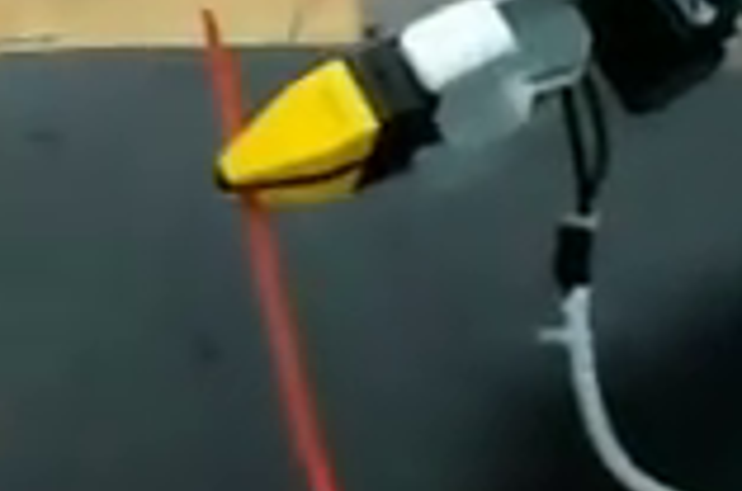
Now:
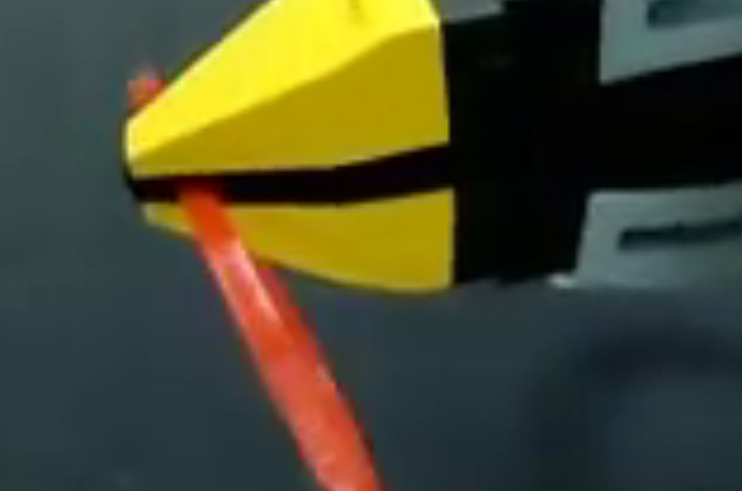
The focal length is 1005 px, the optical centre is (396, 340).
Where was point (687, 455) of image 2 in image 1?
out of view
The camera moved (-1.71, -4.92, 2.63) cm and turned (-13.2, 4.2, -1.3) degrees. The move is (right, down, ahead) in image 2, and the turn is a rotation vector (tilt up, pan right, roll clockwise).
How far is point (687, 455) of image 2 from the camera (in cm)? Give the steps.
Same point in image 1: out of view, so can't triangulate
Depth ~ 47.4 cm
